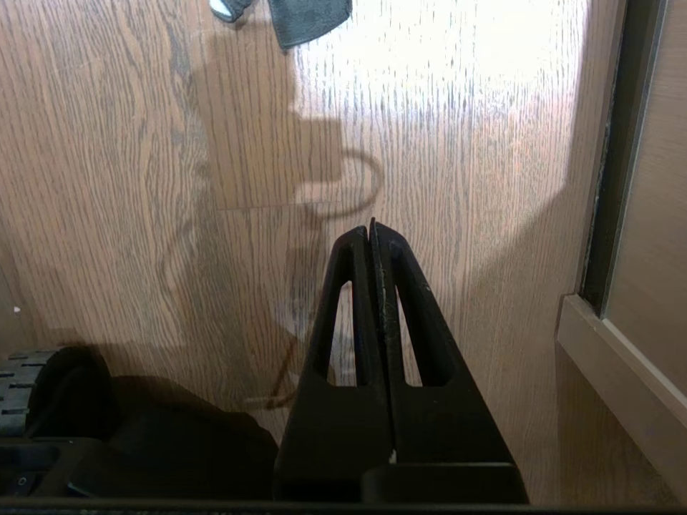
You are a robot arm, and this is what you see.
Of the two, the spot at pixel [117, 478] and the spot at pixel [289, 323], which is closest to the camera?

The spot at pixel [117, 478]

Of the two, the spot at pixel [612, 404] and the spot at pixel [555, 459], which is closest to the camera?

The spot at pixel [612, 404]

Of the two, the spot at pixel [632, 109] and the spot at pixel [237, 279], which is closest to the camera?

The spot at pixel [632, 109]

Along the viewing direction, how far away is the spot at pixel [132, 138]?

433 mm

